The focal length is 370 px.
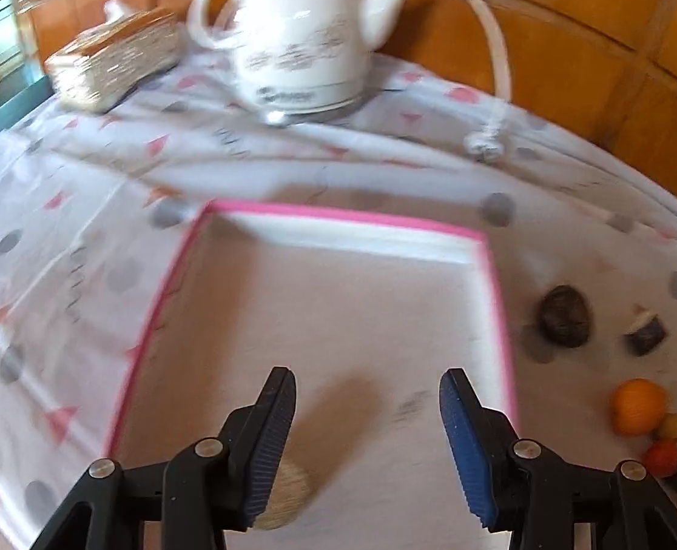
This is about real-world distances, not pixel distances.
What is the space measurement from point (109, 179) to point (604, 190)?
1.619 feet

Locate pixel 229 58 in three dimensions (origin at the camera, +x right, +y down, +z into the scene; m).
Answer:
(-0.145, -0.276, 0.406)

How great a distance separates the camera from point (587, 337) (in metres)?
0.205

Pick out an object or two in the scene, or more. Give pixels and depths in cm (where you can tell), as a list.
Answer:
- dark round fruit [566,314]: 20.6 cm
- patterned tablecloth [66,244]: 24.5 cm
- woven tissue box [117,59]: 35.7 cm
- pale tan fruit [287,493]: 13.4 cm
- white ceramic teapot [303,32]: 28.0 cm
- small yellowish fruit [673,426]

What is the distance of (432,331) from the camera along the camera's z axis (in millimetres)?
213

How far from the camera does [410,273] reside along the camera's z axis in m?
0.238

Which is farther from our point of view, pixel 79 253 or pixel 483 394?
pixel 79 253

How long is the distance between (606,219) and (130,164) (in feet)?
1.464

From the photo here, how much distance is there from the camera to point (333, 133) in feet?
1.064

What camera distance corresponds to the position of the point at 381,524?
0.147m

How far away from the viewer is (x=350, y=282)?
232 millimetres

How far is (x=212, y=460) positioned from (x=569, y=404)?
21.1 centimetres

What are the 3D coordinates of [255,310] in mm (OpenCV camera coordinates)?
(-49, 21, 216)

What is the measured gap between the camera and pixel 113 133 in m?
0.339

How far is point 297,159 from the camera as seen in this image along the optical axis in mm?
292

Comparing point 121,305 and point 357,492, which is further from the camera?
point 121,305

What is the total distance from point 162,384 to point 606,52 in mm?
493

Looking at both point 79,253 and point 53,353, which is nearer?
point 53,353
